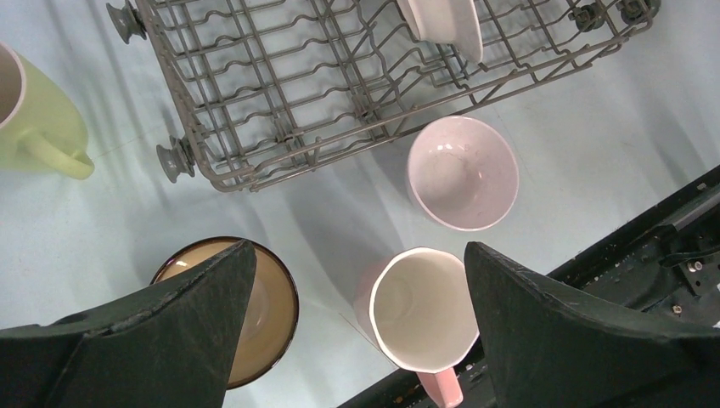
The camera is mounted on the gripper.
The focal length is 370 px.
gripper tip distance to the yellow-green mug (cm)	25
